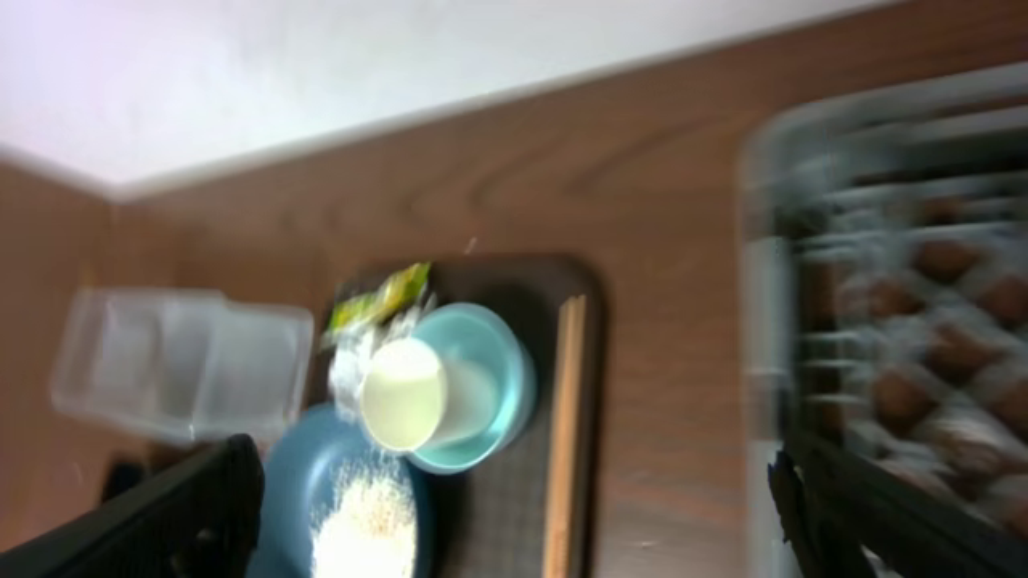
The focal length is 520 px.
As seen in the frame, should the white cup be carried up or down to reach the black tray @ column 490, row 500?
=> down
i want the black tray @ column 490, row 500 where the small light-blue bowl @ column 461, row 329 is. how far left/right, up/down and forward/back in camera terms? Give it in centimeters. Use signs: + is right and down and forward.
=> (-2.2, -13.1, -0.1)
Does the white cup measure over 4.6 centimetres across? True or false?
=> true
